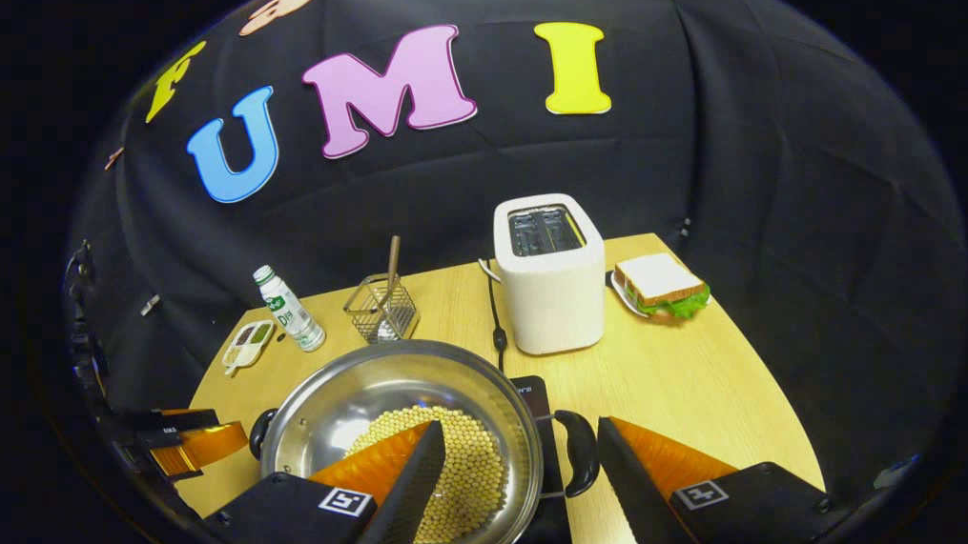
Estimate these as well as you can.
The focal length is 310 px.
In reality, the white toaster at 546,236 is 11.3 centimetres wide.
